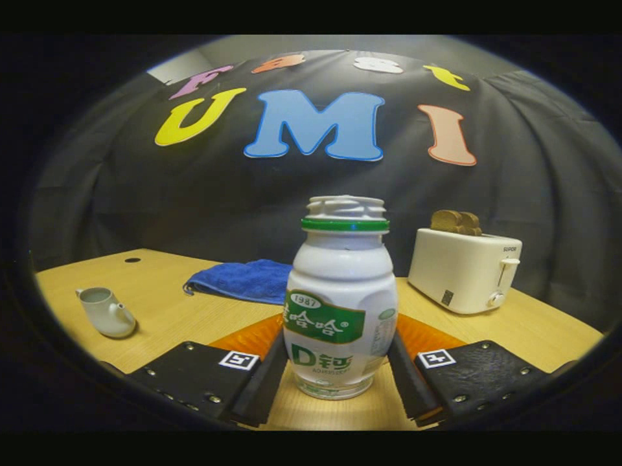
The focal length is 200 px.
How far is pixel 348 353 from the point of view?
0.079m

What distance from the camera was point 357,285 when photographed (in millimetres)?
80

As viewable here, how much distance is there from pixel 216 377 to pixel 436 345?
11.1 centimetres

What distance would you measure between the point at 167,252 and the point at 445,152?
0.937 metres

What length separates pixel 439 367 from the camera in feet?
0.154

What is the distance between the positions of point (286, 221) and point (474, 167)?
0.605 metres

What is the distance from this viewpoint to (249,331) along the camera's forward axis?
0.339ft

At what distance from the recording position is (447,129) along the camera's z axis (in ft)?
1.271

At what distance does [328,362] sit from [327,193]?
415 mm

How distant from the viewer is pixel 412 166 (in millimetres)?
422

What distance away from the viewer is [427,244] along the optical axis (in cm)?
36.3

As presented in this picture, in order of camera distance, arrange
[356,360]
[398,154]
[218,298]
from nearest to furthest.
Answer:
1. [356,360]
2. [218,298]
3. [398,154]

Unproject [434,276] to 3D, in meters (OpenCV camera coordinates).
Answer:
(0.244, 0.094, 0.322)

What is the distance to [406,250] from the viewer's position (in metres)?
0.456

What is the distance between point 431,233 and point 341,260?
0.361m

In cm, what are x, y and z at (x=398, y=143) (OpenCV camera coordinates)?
(21.9, -27.1, 41.5)

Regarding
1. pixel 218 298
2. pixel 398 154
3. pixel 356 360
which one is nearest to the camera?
pixel 356 360

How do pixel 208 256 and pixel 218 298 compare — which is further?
pixel 208 256

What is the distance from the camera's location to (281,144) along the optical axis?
0.441 m

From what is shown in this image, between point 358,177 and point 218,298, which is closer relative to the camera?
point 218,298

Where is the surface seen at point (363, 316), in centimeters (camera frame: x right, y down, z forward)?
(2.3, 4.2, 7.8)

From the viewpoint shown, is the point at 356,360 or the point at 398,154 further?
the point at 398,154

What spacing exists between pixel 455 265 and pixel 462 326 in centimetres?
12.5
